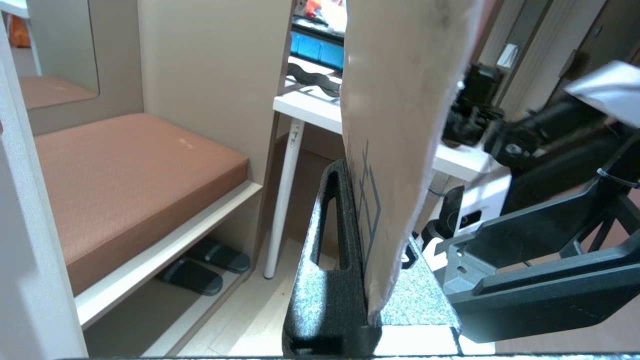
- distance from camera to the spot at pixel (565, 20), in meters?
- Its depth is about 2.570 m.
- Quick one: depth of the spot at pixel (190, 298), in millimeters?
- Somewhere near 1058 mm.
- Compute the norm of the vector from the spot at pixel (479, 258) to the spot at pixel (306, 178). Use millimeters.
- Looks like 1683 mm.
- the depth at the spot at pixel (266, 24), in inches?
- Around 32.9 in.
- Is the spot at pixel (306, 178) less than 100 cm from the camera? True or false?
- False.
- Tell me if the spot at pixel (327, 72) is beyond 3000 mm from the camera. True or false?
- False.
